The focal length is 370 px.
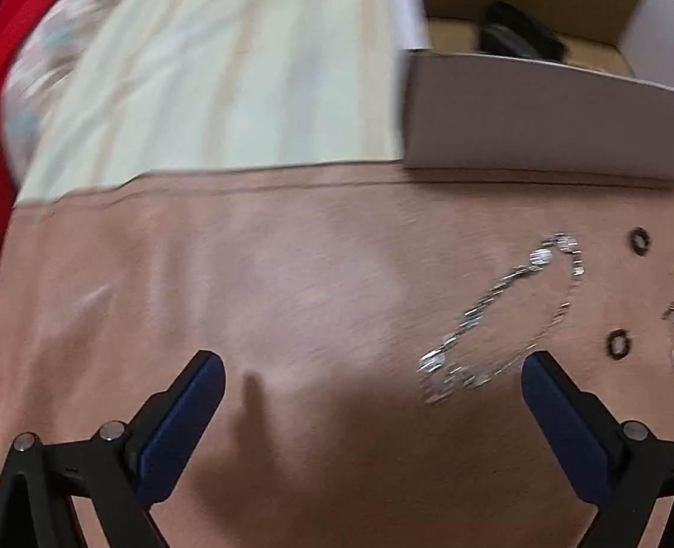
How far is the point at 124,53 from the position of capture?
0.199 meters

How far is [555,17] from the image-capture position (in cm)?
15.6

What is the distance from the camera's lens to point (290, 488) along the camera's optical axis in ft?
0.411

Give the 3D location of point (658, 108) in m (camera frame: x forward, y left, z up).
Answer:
(0.088, -0.123, 0.062)

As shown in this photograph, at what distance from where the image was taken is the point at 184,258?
0.153 meters

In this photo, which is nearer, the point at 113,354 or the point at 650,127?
the point at 650,127

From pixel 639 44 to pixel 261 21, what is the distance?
25.4cm

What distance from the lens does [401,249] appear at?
0.476ft

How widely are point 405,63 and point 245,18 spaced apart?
0.166m

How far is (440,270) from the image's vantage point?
0.141 m

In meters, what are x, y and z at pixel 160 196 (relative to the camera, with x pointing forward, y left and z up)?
(0.162, 0.088, 0.036)

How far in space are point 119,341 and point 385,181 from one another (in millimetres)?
142

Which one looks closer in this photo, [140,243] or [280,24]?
[140,243]

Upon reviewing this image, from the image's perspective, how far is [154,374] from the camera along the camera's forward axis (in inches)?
5.53

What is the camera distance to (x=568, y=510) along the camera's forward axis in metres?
0.108

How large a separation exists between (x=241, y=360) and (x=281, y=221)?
60 mm

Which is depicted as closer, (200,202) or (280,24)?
(200,202)
